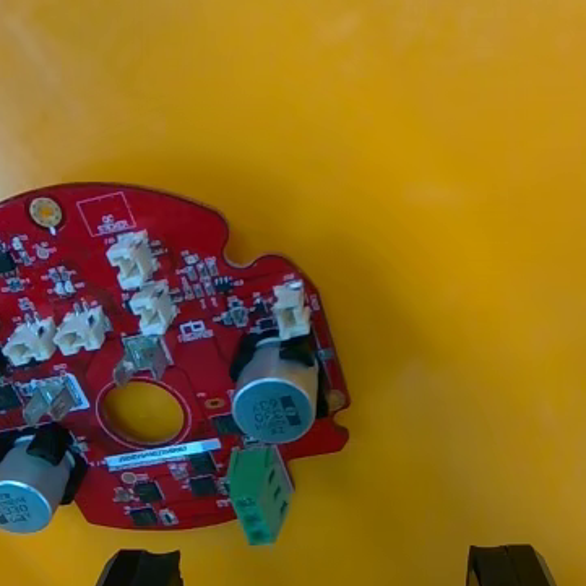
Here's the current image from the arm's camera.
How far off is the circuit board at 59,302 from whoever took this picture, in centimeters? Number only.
12.9
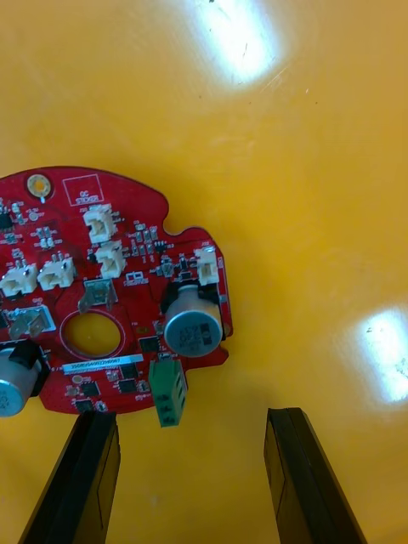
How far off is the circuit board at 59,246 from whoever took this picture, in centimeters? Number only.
9.5
